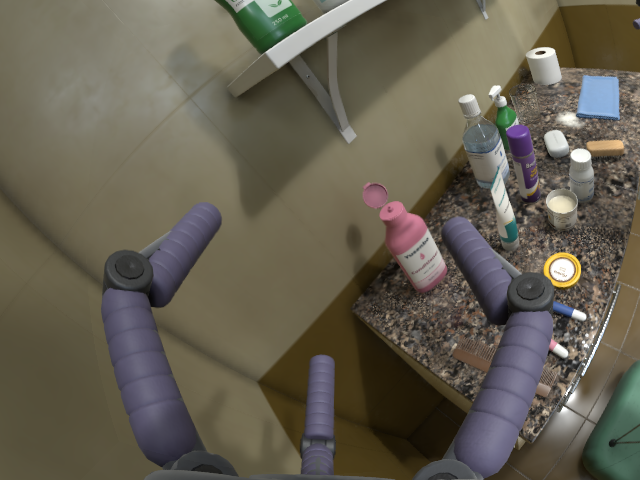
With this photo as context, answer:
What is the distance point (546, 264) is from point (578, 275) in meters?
0.063

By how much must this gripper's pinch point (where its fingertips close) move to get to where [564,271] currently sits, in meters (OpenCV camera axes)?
(0.400, 0.034, 0.245)

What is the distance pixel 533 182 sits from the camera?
0.465 m

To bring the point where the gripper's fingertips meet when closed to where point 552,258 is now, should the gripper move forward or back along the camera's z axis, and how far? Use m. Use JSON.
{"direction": "forward", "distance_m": 0.273}

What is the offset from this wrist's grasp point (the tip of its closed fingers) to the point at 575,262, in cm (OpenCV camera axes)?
(42.2, 2.0, 23.8)

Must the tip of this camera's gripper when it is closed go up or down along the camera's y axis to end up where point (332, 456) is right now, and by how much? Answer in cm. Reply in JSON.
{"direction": "down", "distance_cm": 8.1}

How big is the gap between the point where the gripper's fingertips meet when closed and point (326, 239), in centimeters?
42.6

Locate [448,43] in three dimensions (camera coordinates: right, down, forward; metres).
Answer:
(0.316, -0.483, 0.574)

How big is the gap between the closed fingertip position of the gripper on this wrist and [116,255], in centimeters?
8.6

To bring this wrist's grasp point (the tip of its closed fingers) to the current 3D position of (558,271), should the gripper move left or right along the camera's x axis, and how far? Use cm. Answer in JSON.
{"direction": "right", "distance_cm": 39.2}

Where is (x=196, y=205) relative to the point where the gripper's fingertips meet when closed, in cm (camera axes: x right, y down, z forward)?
(-5.1, -3.1, -2.2)

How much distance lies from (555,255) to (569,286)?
6.6cm

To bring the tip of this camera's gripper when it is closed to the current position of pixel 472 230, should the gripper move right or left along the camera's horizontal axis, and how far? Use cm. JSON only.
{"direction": "right", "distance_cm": 5.2}

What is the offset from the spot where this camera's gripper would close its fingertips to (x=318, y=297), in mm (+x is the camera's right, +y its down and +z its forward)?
(-7, 96, 455)

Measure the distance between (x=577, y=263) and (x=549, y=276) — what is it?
57 millimetres

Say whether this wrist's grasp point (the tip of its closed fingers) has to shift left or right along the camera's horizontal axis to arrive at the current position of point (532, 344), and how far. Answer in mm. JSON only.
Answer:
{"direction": "right", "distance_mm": 46}

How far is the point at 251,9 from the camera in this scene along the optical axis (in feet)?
0.784

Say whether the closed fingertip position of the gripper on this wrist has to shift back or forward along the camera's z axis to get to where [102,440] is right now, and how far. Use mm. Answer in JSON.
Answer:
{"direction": "forward", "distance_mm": 33}

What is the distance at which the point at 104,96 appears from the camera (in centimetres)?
30.5

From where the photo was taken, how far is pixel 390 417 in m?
0.900
